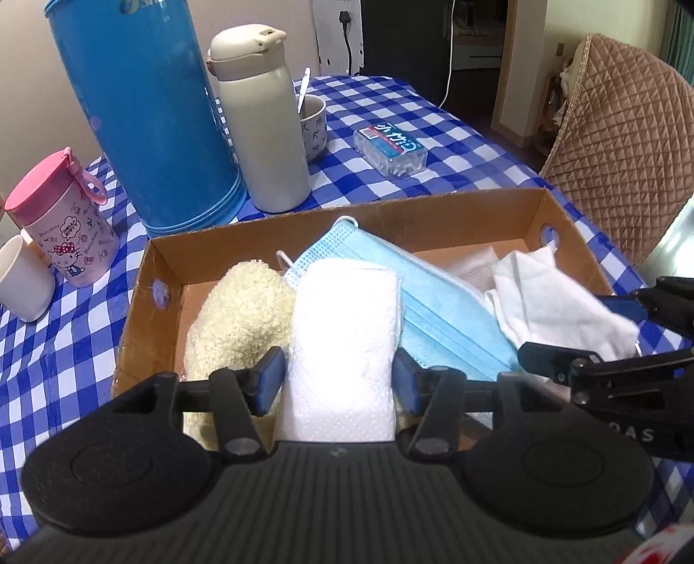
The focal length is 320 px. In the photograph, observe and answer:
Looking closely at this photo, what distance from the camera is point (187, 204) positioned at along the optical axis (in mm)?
289

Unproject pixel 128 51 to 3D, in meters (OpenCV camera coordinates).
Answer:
(-0.160, -0.170, 0.162)

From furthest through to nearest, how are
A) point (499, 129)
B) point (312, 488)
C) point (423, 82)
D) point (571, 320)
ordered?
point (499, 129), point (423, 82), point (571, 320), point (312, 488)

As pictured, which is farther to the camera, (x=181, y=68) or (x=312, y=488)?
(x=181, y=68)

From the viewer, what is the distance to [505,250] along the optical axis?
0.27m

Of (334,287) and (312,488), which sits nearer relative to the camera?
(312,488)

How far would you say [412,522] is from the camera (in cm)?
4.0

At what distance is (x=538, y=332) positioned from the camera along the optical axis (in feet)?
0.60

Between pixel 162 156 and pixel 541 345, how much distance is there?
320mm

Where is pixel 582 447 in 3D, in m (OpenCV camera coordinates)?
(0.053, 0.038, 0.048)

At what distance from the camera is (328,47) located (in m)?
0.79

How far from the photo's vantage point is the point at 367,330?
0.469 ft

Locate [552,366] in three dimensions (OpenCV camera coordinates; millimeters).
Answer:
(114, 49, 139)

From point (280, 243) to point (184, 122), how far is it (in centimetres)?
14.2

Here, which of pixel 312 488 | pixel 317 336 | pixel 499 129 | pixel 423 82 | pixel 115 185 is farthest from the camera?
pixel 499 129

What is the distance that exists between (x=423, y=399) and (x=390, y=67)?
2.731 feet

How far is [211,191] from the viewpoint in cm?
29.8

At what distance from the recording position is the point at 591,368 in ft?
0.34

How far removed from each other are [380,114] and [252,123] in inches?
10.74

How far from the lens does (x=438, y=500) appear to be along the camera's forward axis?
44 millimetres

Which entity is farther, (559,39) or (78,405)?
(559,39)

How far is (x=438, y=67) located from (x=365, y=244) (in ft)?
2.64

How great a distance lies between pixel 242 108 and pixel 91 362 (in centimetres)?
27.2
